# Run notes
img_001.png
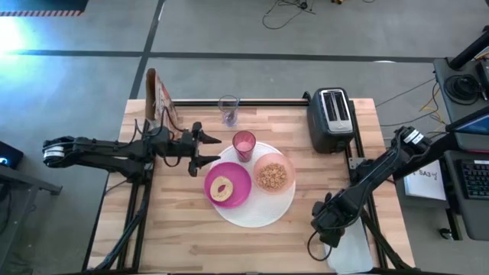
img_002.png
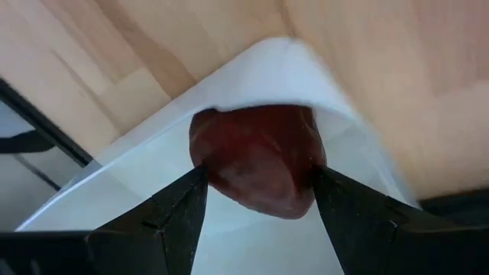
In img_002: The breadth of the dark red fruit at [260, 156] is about 6 cm.
